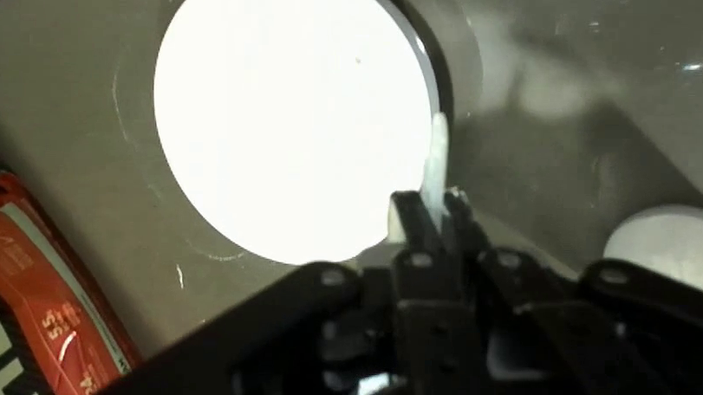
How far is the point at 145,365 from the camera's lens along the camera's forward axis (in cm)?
9.6

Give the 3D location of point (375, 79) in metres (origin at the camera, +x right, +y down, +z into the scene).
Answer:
(0.012, -0.058, 0.309)

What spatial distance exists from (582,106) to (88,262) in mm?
400

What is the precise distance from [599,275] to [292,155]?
0.759 feet

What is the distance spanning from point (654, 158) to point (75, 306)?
41.2 centimetres

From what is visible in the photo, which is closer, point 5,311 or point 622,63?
point 622,63

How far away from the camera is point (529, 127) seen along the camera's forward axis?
359 millimetres

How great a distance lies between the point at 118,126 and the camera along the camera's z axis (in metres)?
0.466

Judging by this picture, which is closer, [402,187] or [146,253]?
[402,187]

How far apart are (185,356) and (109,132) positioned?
0.411 metres

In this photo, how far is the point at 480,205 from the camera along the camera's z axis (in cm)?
38.5

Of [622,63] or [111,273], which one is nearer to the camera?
[622,63]

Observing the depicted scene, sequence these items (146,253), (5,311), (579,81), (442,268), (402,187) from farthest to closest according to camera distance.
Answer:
(146,253)
(5,311)
(579,81)
(402,187)
(442,268)

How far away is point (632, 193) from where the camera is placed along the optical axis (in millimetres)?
351

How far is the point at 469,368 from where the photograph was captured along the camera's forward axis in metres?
0.091

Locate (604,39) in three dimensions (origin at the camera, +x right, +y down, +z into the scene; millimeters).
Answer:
(130, -82, 332)

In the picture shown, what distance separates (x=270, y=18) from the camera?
1.046ft

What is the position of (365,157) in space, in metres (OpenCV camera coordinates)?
(0.007, -0.021, 0.324)

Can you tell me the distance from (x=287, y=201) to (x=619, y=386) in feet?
0.887

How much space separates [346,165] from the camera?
32.9cm

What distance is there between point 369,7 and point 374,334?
210mm

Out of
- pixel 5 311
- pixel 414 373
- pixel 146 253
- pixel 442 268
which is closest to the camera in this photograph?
pixel 414 373

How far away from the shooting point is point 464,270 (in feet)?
0.456
